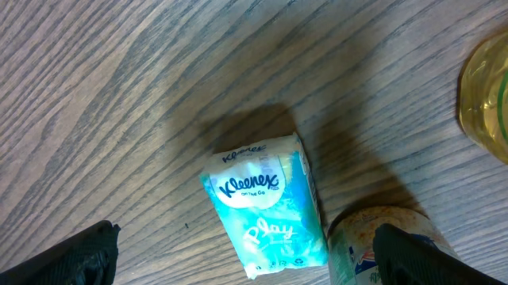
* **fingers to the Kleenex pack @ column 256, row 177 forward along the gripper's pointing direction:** 3.4 cm
